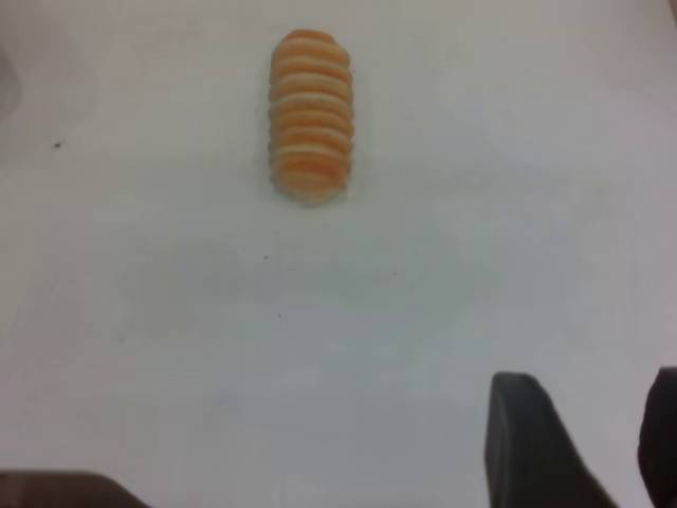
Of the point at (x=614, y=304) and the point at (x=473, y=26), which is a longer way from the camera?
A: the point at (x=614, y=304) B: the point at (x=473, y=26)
B: the point at (x=473, y=26)
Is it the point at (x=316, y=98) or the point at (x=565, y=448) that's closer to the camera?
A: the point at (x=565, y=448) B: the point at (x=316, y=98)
A: the point at (x=565, y=448)
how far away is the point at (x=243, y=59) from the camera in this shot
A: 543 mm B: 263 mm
A: 543 mm
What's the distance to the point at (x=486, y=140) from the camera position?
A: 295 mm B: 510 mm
B: 510 mm
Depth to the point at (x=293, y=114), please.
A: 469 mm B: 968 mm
A: 469 mm
